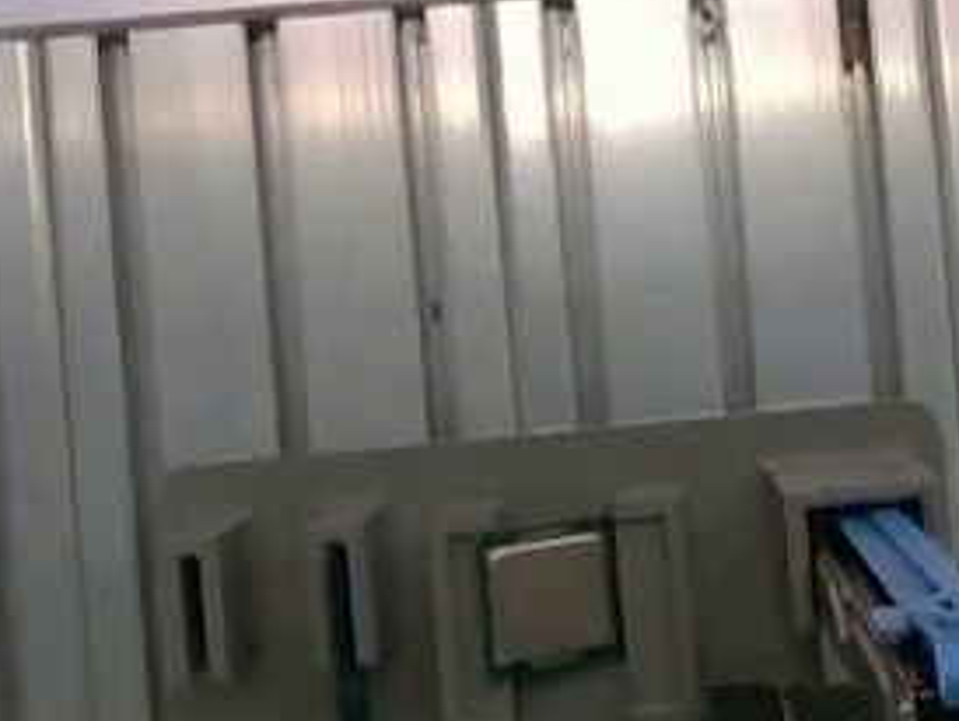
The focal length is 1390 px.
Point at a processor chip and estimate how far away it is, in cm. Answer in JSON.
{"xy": [551, 596], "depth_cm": 35.4}
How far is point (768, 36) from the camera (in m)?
0.38
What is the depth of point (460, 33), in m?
0.38
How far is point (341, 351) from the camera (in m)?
0.37
